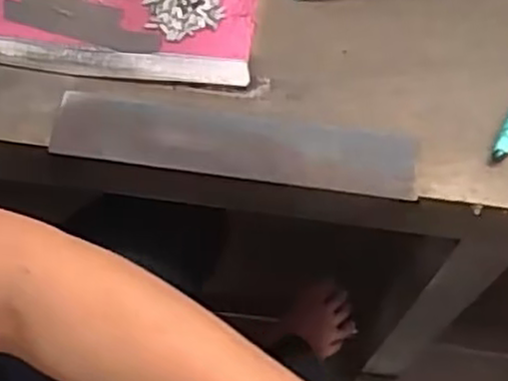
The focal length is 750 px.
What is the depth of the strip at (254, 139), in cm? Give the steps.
Endpoints: (54, 119), (416, 170)
Actual span ≈ 25.0 cm
Span in the image = √((416 − 54)² + (170 − 119)²) = 366 px
Distance from the camera = focal length × actual span ÷ span in the image = 750 × 25.0 ÷ 366 = 51.2 cm
